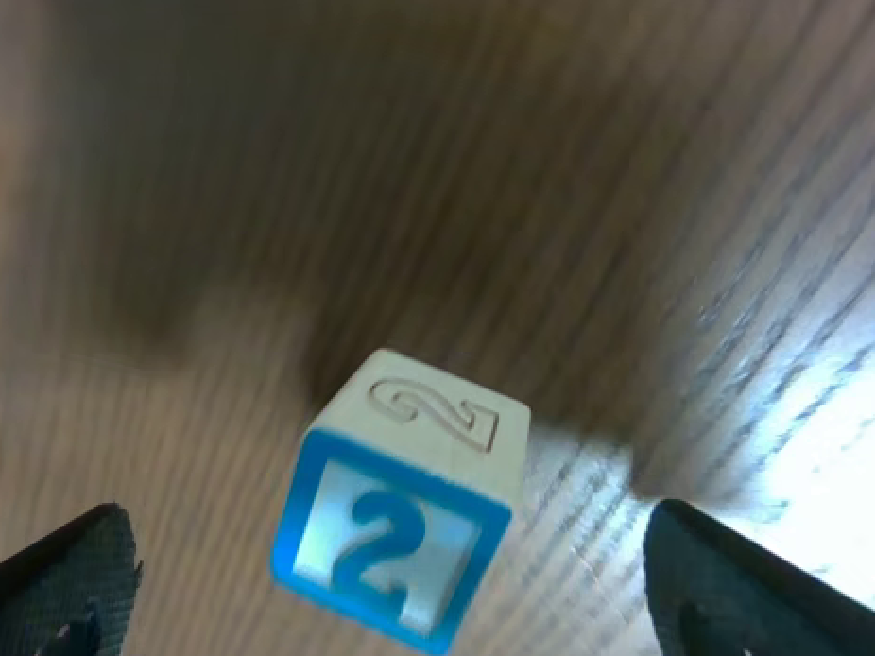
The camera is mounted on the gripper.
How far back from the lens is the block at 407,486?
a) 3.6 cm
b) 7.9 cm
b)
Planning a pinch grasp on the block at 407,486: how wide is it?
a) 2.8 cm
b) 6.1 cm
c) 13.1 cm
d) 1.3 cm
a)
